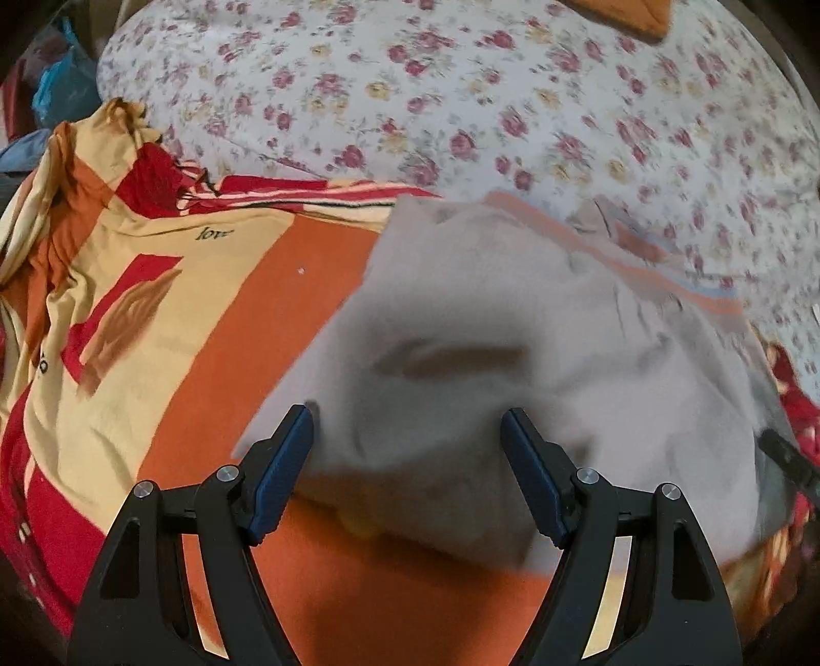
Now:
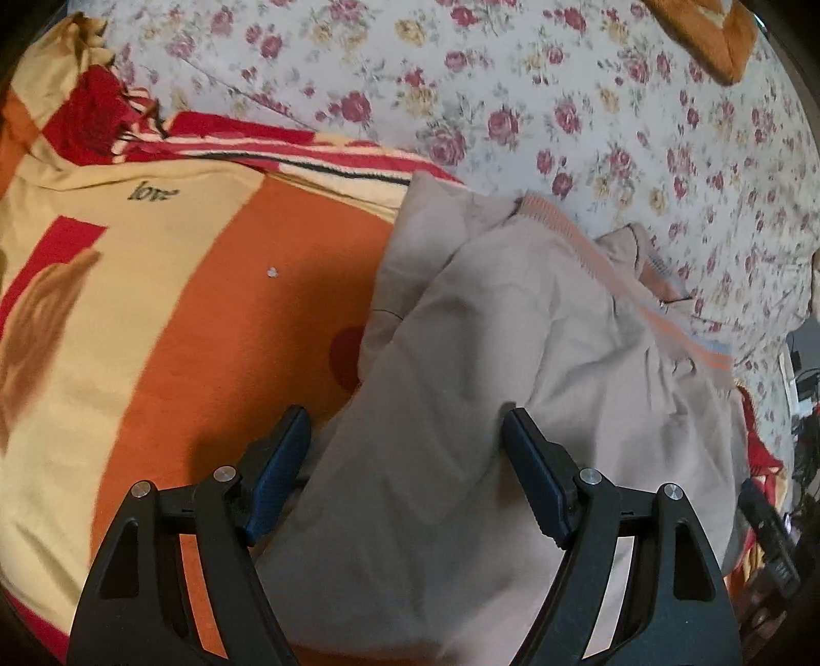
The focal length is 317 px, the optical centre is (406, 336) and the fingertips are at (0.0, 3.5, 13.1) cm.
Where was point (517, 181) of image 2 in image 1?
[485, 186]
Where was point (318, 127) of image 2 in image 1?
[329, 176]
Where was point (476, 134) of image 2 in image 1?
[444, 157]
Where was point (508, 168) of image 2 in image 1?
[475, 177]
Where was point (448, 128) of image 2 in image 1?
[421, 158]
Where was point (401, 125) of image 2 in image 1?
[387, 163]
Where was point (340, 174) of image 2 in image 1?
[348, 207]
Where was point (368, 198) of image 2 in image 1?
[371, 220]
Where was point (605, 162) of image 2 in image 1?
[556, 150]
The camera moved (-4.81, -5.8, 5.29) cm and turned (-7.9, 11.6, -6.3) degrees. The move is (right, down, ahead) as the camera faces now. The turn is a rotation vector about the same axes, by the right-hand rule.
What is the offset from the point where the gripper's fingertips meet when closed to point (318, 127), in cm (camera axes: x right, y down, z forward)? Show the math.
Match in image 1: (329, 176)
Lens distortion: too large to triangulate
Estimated depth: about 19.8 cm
Right of the camera: about -6.8 cm
Down from the camera: about -16.1 cm
Offset = (right, down, depth) - fingertips = (-6.8, -16.1, 19.8) - (0.0, 3.5, 13.1) = (-6.8, -19.6, 6.7) cm
Would the fingertips close on that exact spot? no
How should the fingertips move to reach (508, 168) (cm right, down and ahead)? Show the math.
Match in image 1: (475, 177)
Lens distortion: large, but it mostly cancels out here
Without the rotation = (475, 177) rotated by (7.9, -11.6, 6.3) degrees = (433, 130)
Parallax in x = 433 - 508 = -75 px
Pixels from centre = 433 - 406 = 27 px
Depth = (focal length * move right - pixels from centre * move ahead) / parallax = (317 * (-4.81) - 27 * 5.29) / (-75) = (-1524.77 - 142.83) / (-75) = -1667.6 / (-75) = 22.2 cm
Right of the camera: about 8.3 cm
Down from the camera: about -13.7 cm
Offset = (right, down, depth) - fingertips = (8.3, -13.7, 22.2) - (0.0, 3.5, 13.1) = (8.3, -17.2, 9.1) cm
Would the fingertips close on that exact spot? no
